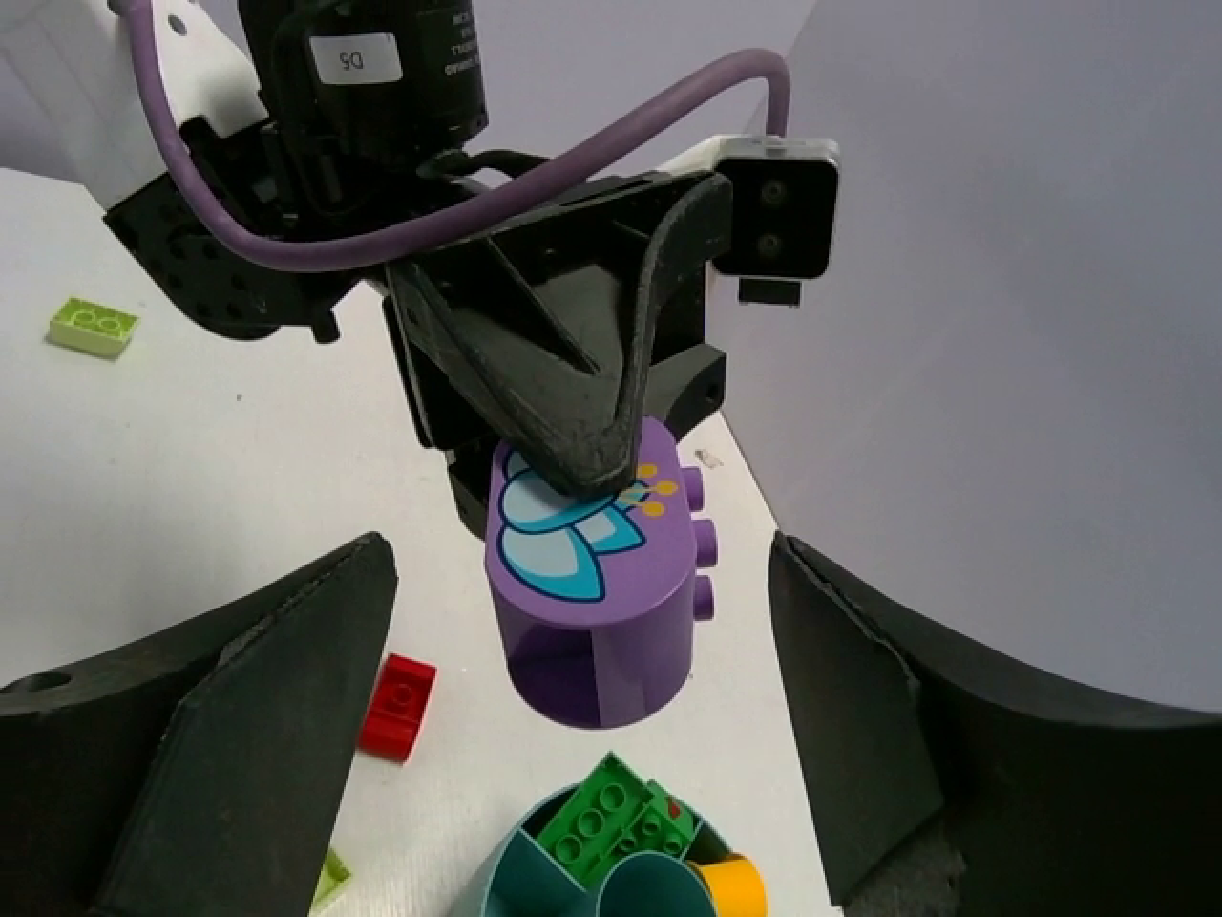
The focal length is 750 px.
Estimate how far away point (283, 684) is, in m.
0.10
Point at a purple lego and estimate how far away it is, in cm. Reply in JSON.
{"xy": [600, 597], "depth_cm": 12.9}
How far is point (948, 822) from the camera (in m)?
0.07
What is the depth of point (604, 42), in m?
0.75
